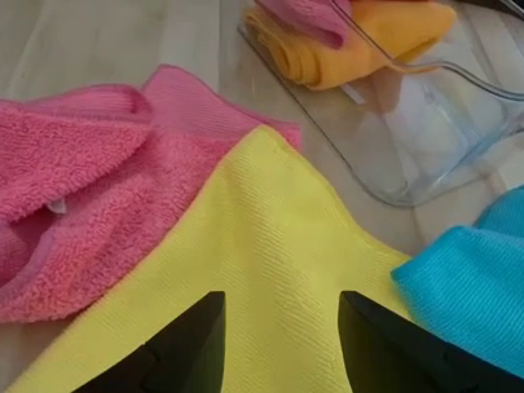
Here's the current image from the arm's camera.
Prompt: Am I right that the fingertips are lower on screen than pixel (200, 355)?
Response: no

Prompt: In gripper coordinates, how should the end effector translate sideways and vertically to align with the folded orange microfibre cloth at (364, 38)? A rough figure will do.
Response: right: 0.08 m; up: 0.08 m

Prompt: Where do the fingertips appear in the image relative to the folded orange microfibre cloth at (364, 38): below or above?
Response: below

